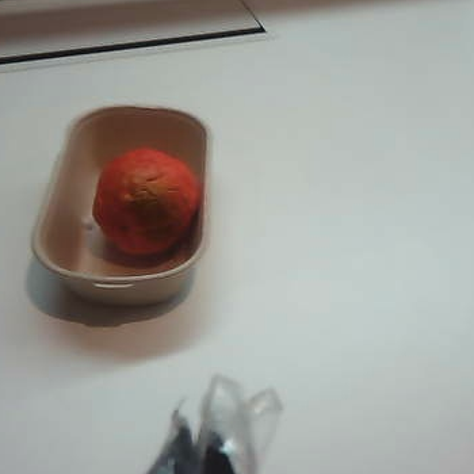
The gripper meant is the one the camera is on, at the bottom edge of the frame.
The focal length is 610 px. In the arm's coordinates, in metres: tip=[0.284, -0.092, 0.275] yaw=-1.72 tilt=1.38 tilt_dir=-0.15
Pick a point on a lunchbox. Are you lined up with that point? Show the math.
Lunchbox: pixel (71, 245)
Spot straight below the gripper: below the picture
Offset right in the picture ≈ -0.119 m
Offset up in the picture ≈ 0.270 m
Picture right, in the arm's axes = (cos(yaw), sin(yaw)) = (cos(-1.72), sin(-1.72)) = (-0.149, -0.989)
Picture up, in the arm's axes = (-sin(yaw), cos(yaw)) = (0.989, -0.149)
Move = offset right * picture right + offset up * picture up = -0.119 * (-0.149, -0.989) + 0.270 * (0.989, -0.149) = (0.285, 0.077) m
New position = tip + move = (0.284, -0.092) + (0.285, 0.077) = (0.569, -0.015) m
Length of the move = sqrt(0.285^2 + 0.077^2) = 0.295 m
Lined up (within 0.02 m)? 0.295 >= 0.02, so no
